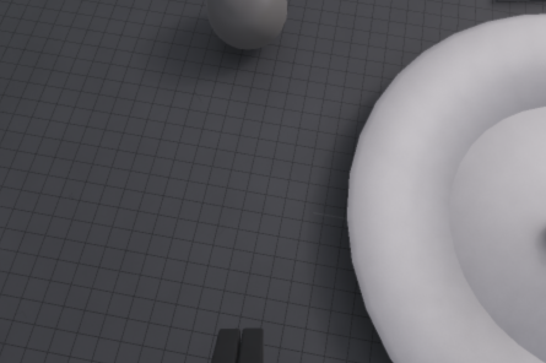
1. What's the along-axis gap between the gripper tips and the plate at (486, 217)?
Around 2.7 inches to go.
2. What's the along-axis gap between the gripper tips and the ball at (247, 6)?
Around 3.4 inches to go.
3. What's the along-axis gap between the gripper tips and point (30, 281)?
Around 2.5 inches to go.
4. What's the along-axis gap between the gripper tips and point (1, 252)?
Around 2.7 inches to go.
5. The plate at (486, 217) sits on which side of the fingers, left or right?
Right, I think.
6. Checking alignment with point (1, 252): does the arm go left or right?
Going by the photo, left.
